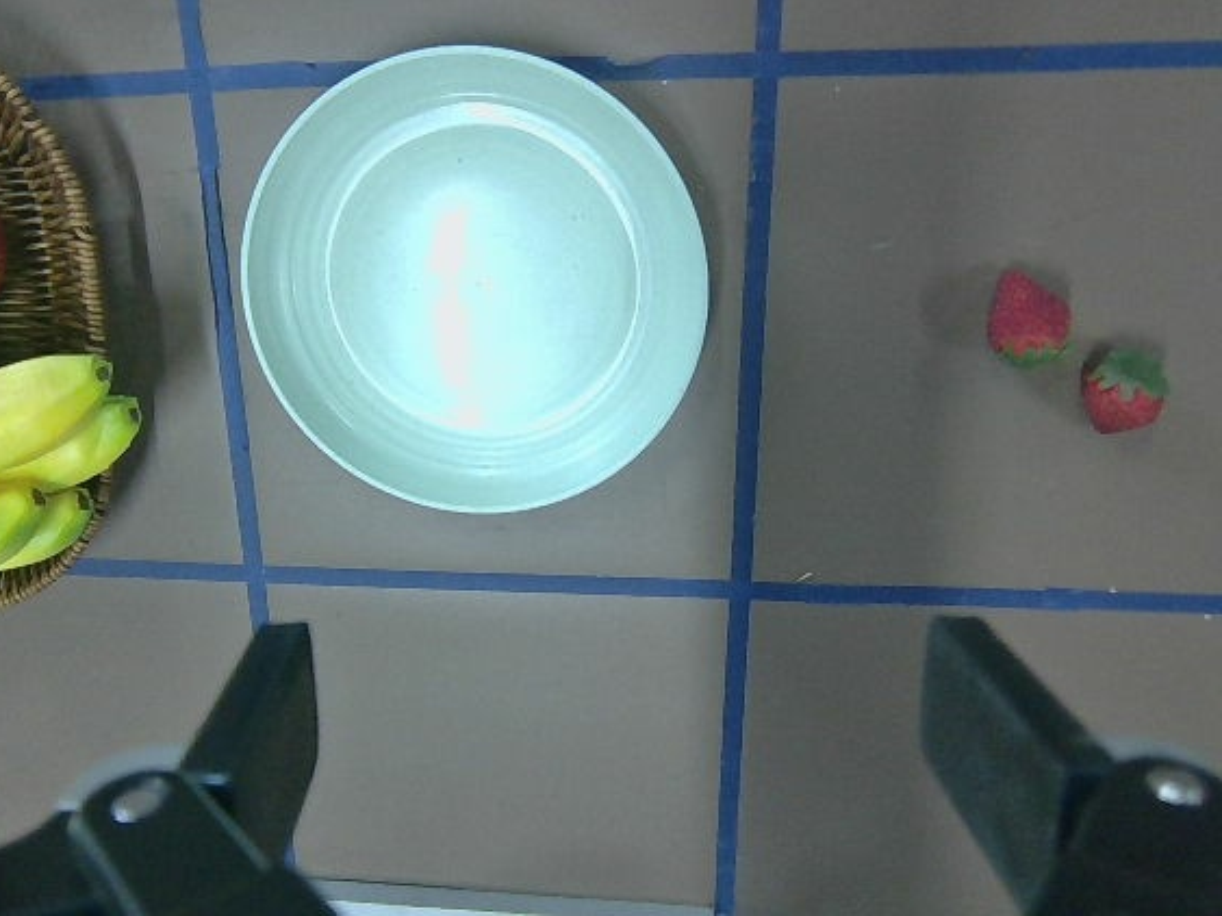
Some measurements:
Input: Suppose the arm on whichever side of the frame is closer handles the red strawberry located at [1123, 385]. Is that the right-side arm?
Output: Yes
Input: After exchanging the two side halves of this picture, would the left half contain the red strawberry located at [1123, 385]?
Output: Yes
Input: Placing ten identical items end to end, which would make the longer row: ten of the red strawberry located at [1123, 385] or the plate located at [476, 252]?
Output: The plate
